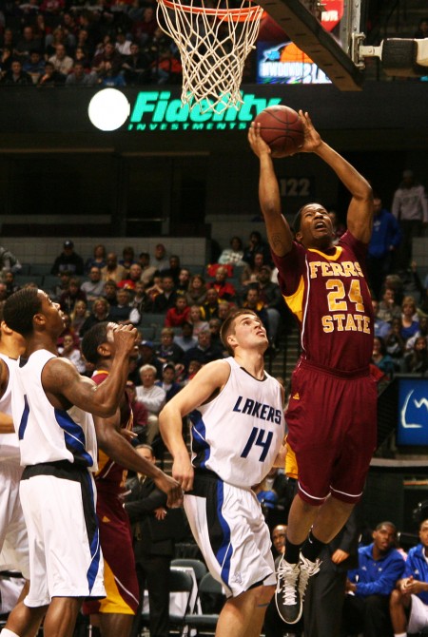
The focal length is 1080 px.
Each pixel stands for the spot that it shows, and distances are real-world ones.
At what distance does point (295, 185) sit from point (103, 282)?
5.67 meters

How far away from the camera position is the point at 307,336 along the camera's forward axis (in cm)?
616

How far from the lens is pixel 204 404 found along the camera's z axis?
6.18 m

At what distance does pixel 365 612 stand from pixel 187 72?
5.03 metres

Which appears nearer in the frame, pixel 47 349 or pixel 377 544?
pixel 47 349

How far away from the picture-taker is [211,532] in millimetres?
5941

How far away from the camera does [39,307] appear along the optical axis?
19.1ft

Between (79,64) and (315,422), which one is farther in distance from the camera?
(79,64)

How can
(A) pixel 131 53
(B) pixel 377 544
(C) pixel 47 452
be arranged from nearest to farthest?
(C) pixel 47 452, (B) pixel 377 544, (A) pixel 131 53

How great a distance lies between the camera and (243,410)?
6137 millimetres

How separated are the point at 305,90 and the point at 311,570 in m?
13.7

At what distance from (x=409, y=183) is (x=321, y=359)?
14.0 metres

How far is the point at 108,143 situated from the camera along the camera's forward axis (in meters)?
23.4

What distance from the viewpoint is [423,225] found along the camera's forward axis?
19.9 metres

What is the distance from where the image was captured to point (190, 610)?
10.2 metres

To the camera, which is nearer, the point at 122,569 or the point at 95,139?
the point at 122,569

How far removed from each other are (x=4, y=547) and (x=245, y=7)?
476cm

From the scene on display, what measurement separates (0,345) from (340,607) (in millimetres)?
3296

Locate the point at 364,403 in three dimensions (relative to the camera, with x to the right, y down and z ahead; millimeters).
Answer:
(848, 479, 6098)

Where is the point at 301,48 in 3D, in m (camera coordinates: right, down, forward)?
(0.52, -1.60, 6.42)

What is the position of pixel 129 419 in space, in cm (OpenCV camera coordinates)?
(-53, 64, 681)

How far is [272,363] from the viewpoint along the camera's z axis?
685 inches

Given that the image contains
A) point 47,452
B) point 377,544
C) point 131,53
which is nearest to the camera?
point 47,452
